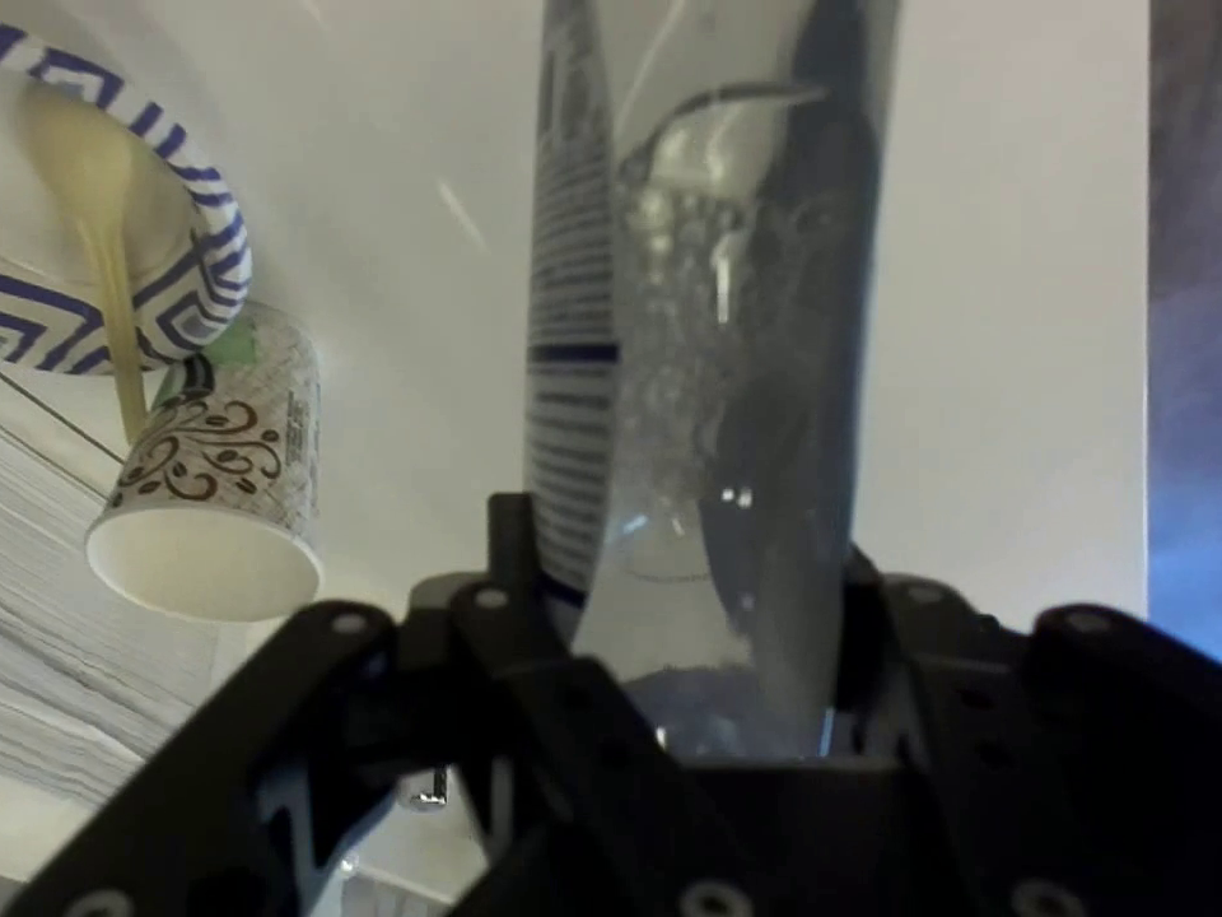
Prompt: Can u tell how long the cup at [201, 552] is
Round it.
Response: Maybe 11 cm.

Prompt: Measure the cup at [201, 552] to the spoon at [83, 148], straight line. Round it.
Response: Somewhere around 15 cm.

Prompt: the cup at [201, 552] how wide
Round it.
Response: 7 cm, roughly.

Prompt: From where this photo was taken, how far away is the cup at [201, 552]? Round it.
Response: Roughly 35 cm.

